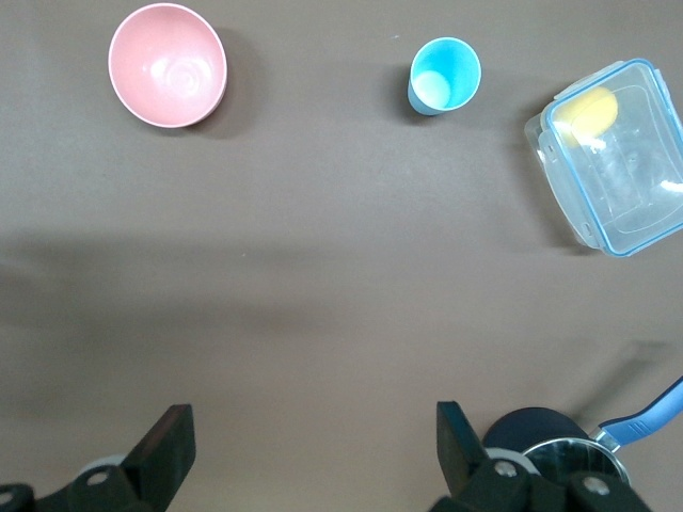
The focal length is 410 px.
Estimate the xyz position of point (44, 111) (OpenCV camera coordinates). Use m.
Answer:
(-0.383, -0.187, 0.522)

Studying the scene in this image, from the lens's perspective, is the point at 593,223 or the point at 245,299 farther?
the point at 245,299

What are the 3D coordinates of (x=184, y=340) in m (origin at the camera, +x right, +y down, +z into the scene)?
(-0.220, 0.115, 0.567)

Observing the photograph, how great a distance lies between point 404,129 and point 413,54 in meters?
0.093

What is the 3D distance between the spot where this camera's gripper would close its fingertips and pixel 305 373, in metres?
0.427

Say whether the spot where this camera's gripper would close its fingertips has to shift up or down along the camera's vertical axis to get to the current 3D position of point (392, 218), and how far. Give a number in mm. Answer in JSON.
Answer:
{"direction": "up", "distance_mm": 112}

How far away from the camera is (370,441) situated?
23.33 inches

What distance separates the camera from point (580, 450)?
52.1cm

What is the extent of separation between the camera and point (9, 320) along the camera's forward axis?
56.0 centimetres

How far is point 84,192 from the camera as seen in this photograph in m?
0.537

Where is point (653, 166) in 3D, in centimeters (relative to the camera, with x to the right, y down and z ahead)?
(36.6, -10.7, 48.3)

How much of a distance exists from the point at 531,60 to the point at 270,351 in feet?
1.688

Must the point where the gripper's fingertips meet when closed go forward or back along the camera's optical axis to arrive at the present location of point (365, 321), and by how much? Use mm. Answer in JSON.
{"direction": "forward", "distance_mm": 403}

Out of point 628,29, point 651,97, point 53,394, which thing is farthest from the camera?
point 53,394

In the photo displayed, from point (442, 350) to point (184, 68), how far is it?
49.8 cm

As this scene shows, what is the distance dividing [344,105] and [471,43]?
0.178 meters

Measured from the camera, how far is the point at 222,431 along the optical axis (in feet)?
1.926

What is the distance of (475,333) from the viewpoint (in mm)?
572

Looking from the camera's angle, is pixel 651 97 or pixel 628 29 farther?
pixel 628 29

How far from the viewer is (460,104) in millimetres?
457

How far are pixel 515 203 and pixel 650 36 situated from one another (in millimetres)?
264

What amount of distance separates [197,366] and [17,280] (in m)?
0.268

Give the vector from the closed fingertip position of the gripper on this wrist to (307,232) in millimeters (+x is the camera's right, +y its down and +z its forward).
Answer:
(-37, -94, 384)

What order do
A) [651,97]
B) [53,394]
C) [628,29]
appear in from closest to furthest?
[651,97], [628,29], [53,394]

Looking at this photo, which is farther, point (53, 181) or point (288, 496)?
point (288, 496)

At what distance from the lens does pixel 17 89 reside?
51.8 centimetres

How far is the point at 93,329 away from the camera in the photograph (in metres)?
0.564
